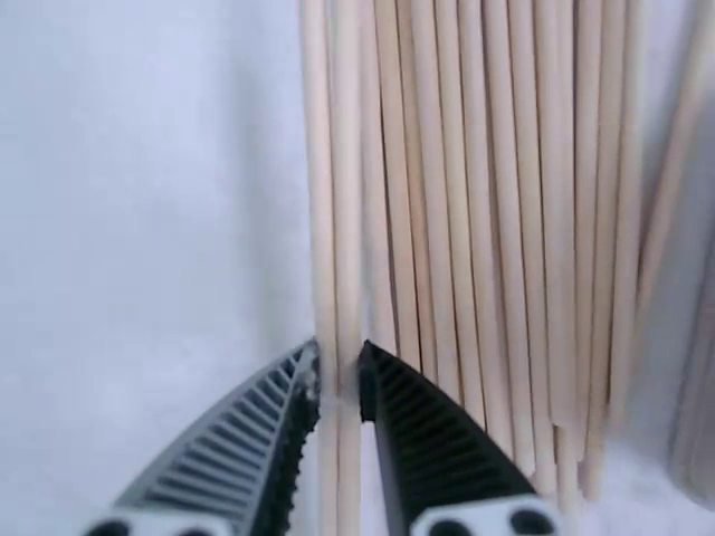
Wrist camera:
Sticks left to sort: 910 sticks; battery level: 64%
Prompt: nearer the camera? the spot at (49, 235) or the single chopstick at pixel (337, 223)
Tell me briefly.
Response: The single chopstick at pixel (337, 223) is the nearer one.

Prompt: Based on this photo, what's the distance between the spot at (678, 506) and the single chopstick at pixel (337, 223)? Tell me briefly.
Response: About 14.1 cm.

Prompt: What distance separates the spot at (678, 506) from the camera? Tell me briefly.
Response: Close to 15.9 cm.

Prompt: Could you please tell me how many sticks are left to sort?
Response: 910 sticks

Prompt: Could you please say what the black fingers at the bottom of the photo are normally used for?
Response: Gripping and holding objects

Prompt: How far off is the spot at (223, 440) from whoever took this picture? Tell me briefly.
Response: That's 9.3 cm.

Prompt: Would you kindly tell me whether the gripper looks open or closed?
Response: Nearly closed, around two sticks

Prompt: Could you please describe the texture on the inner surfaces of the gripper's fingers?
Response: The dark fingers have a row of raised parallel ridges.

